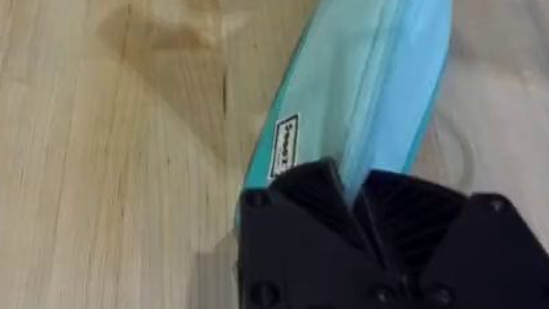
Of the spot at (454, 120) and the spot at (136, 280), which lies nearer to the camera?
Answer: The spot at (136, 280) is nearer the lens.
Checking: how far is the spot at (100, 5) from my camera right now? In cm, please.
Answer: 31.6 centimeters from the camera.
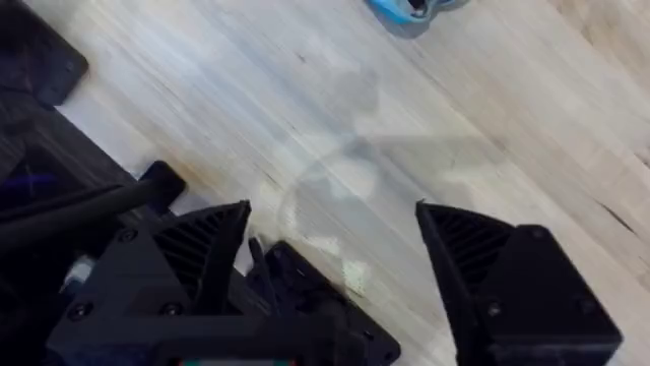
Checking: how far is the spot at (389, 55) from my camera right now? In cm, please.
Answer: 40.0 centimeters from the camera.
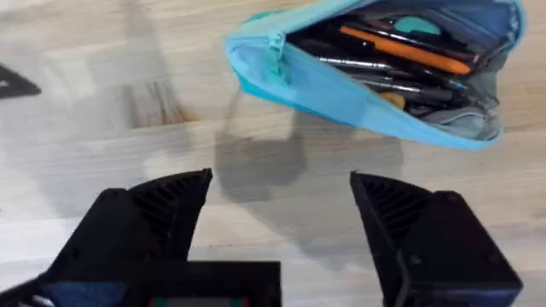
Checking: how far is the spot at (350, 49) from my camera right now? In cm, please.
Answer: 26.3 centimeters from the camera.
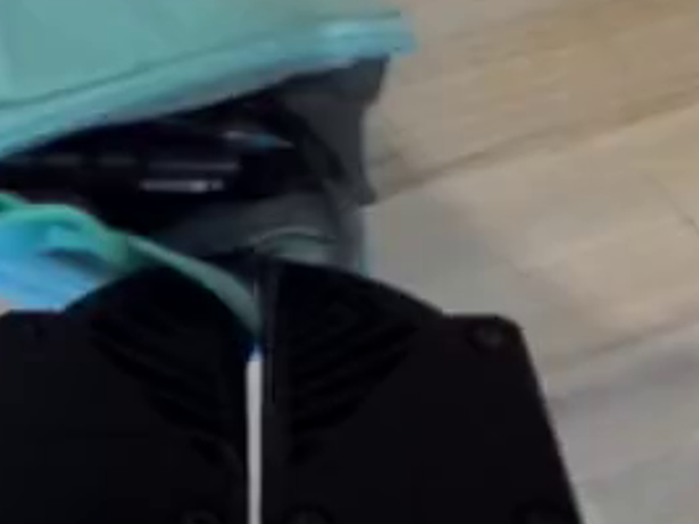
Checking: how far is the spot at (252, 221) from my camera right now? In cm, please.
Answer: 23.6 centimeters from the camera.
